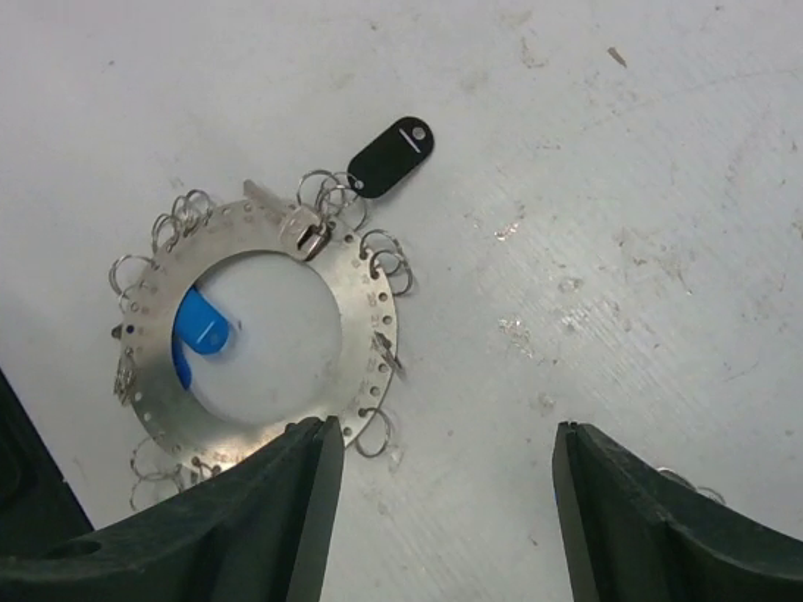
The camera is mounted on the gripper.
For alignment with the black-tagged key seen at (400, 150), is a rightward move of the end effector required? No.
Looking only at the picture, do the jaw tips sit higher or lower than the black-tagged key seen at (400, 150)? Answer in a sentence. In the picture, the jaw tips appear lower than the black-tagged key seen at (400, 150).
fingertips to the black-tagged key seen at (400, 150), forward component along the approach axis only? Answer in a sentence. The axial distance from the jaws to the black-tagged key seen at (400, 150) is 18.7 centimetres.
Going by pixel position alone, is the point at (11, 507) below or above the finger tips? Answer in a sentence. In the image, the point at (11, 507) is below the finger tips.
